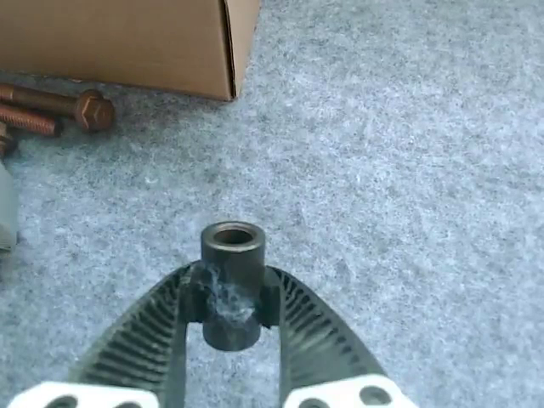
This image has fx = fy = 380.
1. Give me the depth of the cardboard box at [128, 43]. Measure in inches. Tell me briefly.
Maybe 6.1 inches.
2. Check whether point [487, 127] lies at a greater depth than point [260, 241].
yes
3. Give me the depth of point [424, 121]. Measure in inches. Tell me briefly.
Roughly 7.4 inches.
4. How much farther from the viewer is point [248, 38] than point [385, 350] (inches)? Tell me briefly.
1.6 inches farther.
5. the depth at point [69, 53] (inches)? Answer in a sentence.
It's about 6.5 inches away.
